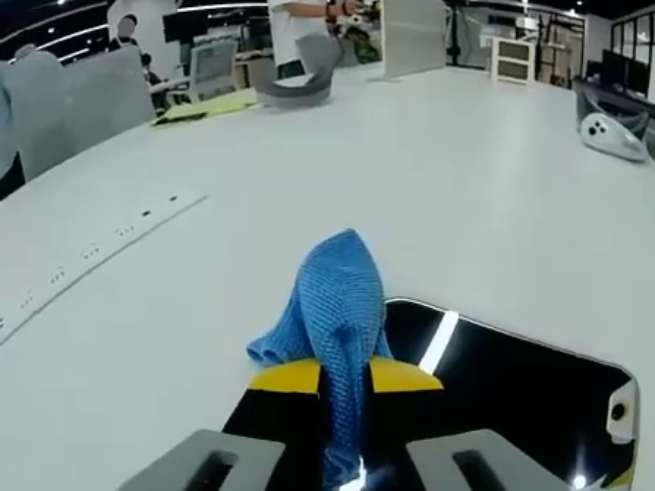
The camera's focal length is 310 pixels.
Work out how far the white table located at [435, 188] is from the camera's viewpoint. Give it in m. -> 0.269 m
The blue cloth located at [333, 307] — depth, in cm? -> 11.7 cm
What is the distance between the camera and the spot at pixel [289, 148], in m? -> 0.379 m
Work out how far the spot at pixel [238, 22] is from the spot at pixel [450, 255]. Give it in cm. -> 617.0 cm
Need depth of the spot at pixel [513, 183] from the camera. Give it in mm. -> 268 mm
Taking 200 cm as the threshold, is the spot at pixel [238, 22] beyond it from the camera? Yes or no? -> yes
